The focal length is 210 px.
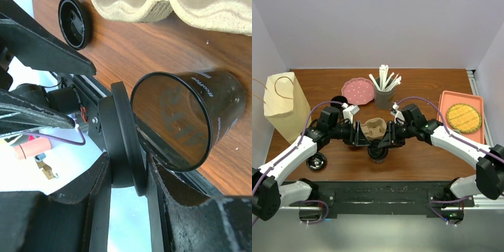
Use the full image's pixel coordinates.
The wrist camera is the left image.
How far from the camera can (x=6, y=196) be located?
0.03 meters

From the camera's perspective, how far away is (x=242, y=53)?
0.19m

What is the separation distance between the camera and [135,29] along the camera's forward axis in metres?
0.29

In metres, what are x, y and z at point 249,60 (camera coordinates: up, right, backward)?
(0.062, 0.116, -0.191)

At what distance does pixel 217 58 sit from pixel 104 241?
20.3 centimetres

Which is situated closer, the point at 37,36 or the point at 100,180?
the point at 100,180

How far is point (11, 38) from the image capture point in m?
0.16

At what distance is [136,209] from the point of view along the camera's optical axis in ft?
1.50

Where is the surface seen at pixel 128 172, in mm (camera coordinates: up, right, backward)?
(-28, 1, -124)

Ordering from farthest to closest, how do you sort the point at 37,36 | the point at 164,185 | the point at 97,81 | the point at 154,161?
the point at 97,81 → the point at 37,36 → the point at 154,161 → the point at 164,185

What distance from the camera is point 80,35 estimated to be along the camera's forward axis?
0.40 metres

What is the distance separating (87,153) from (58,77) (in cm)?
21.6

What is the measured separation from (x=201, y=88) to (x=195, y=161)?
6.1 cm

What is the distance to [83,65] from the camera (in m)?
0.16

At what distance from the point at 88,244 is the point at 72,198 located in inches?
0.61

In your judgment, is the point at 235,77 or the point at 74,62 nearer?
the point at 74,62

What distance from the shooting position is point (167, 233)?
0.202ft
